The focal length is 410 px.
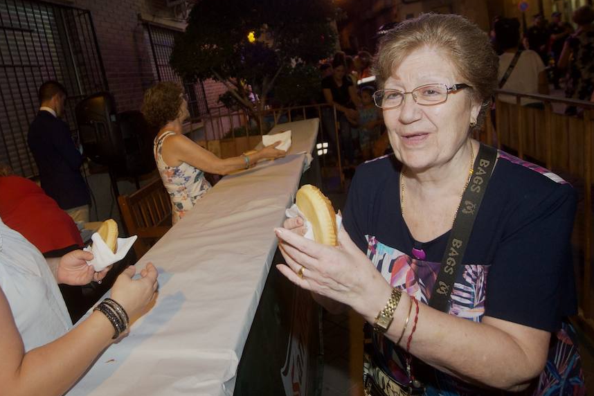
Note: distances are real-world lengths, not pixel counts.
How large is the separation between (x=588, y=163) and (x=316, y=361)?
2413 millimetres

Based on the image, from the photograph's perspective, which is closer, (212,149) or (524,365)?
(524,365)

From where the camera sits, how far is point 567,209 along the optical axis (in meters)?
1.42

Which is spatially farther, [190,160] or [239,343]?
[190,160]

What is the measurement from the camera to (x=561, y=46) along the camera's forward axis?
12855 millimetres

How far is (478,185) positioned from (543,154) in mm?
2935

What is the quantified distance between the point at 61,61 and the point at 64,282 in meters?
5.83

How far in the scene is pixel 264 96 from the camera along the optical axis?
7.05m

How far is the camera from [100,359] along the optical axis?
1351 millimetres

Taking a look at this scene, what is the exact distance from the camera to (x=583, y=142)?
127 inches

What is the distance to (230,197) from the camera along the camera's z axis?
9.58 feet

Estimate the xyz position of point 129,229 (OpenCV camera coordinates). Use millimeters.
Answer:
(-1525, 286, 3513)

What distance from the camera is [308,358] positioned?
9.82 ft

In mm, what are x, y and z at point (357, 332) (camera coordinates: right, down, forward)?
(523, 1247, 4048)

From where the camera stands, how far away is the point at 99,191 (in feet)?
21.9

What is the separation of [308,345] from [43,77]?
563 cm

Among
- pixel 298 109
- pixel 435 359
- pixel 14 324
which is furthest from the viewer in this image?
pixel 298 109

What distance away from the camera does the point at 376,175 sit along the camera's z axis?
1859 millimetres

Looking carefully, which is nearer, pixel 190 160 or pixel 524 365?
pixel 524 365

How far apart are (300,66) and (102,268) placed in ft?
20.4

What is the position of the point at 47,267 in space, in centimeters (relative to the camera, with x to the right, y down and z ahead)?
(-104, 29, 157)

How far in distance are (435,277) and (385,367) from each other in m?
0.46

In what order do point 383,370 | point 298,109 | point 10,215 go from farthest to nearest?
point 298,109, point 10,215, point 383,370
